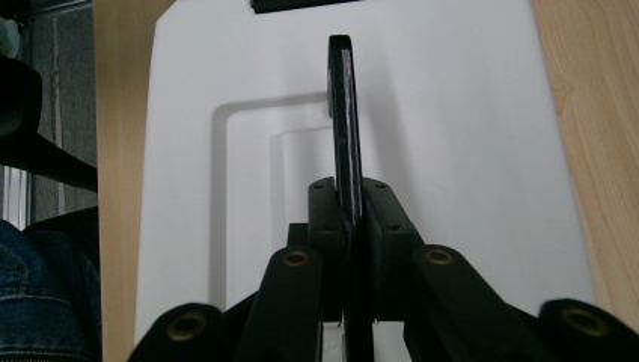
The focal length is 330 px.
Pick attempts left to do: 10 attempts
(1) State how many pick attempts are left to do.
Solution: 10 attempts
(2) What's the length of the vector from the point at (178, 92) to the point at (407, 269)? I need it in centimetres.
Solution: 14.2 cm
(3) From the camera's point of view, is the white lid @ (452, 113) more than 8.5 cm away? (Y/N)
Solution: Y
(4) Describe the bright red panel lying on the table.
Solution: The panel on the table is white, not red, and has raised or recessed outlines on its surface.
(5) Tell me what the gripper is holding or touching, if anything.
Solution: The gripper is holding a thin, black, glossy object upright between its jaws.
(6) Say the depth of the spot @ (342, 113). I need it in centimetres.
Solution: 9.4 cm
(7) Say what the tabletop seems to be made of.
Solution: The tabletop seems to be made of light-coloured wood or a wood-look laminate.
